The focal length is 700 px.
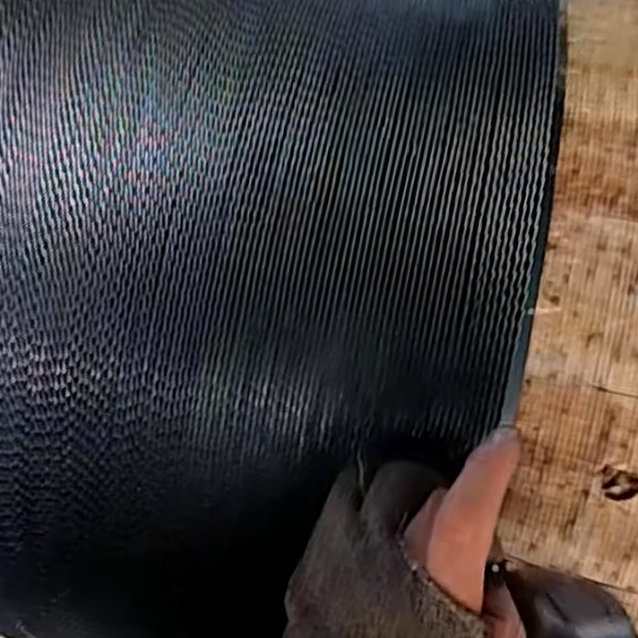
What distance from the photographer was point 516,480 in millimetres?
332

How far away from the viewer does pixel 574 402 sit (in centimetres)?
32.8

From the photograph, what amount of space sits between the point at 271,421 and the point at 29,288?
0.646 feet

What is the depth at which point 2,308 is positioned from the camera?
0.352 meters

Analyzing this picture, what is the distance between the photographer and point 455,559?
253mm

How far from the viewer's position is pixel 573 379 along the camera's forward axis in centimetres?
32.9

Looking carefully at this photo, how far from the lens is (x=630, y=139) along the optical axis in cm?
35.4

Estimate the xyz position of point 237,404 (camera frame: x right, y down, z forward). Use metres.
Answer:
(-0.055, 0.058, 0.464)

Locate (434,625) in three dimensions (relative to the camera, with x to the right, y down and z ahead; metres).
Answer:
(0.041, 0.110, 0.250)

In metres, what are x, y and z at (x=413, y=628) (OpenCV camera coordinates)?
(0.034, 0.112, 0.252)

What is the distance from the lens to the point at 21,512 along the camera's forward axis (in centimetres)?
38.2

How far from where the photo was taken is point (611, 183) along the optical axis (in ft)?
1.132

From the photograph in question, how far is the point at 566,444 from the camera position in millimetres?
328
